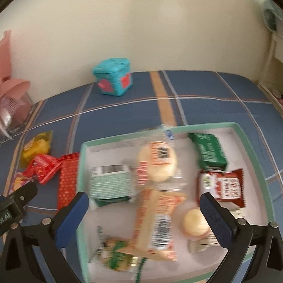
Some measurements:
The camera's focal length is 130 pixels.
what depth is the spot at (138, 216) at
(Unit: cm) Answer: Roughly 13.6 cm from the viewpoint.
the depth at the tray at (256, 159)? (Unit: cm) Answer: The depth is 16.8 cm.
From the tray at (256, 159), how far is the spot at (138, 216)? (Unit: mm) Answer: Somewhere around 214 mm.
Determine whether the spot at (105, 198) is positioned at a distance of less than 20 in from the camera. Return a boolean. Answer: True
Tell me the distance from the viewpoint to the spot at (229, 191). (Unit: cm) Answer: Depth: 14.9 cm.
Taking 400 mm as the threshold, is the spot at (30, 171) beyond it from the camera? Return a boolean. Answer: False
